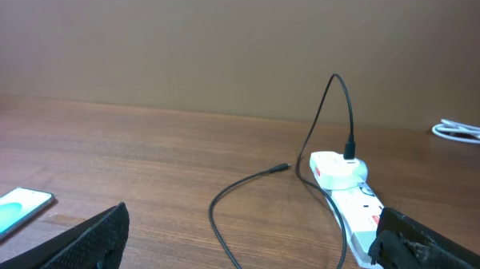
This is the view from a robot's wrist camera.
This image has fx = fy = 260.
- the phone at x=24, y=201 distance from fingertips (inches): 16
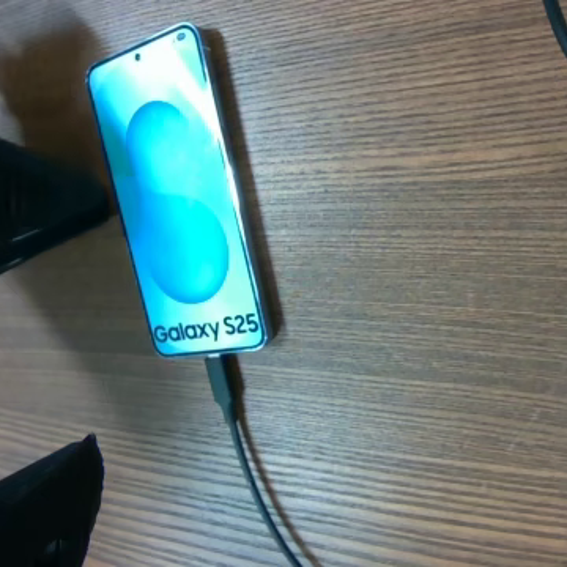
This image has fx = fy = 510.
- the phone at x=155, y=100 distance from fingertips (inches): 8
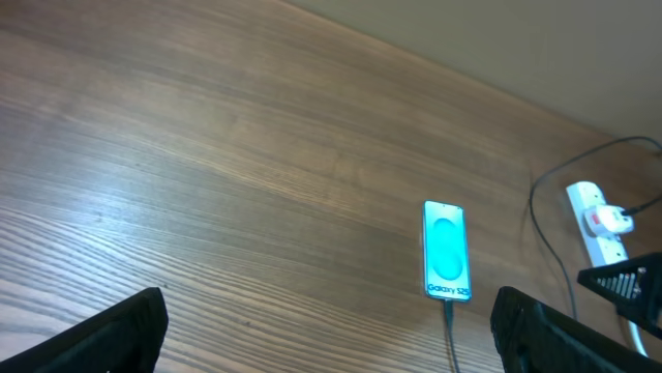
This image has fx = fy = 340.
- the phone at x=447, y=284 distance from fingertips (inches): 17
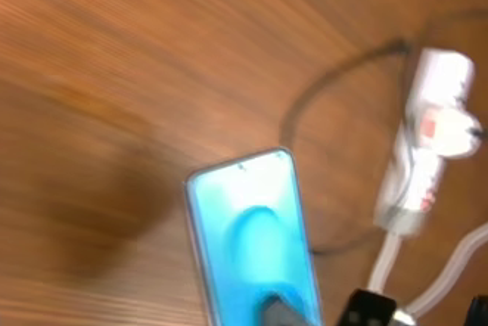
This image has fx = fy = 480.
- the phone at x=249, y=235 distance from fingertips (inches): 6
